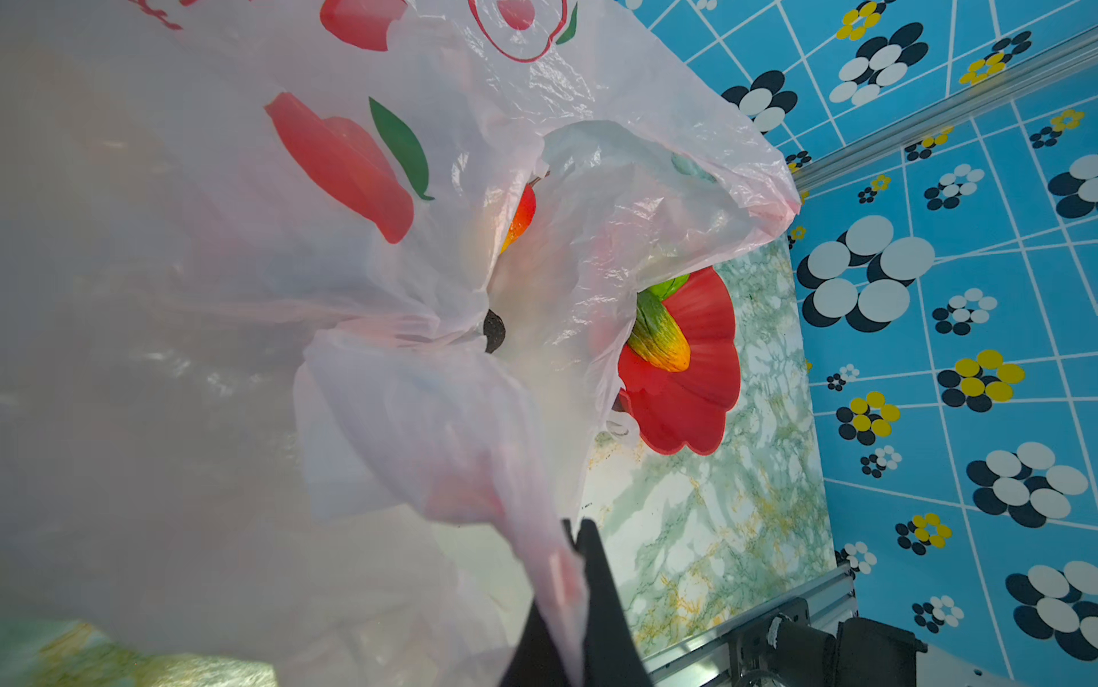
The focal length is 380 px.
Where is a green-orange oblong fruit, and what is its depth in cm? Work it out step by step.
Pixel: (657, 342)
Endpoints: (634, 351), (675, 322)
Size in the image = sqrt((675 - 634)^2 + (351 - 322)^2) = 50 px
Physical size ≈ 5.0 cm
Distance = focal length * physical size / size in the image = 380 * 5.0 / 50 = 38.0 cm
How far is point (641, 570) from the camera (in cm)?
36.5
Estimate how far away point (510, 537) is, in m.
0.080
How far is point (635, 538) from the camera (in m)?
0.369
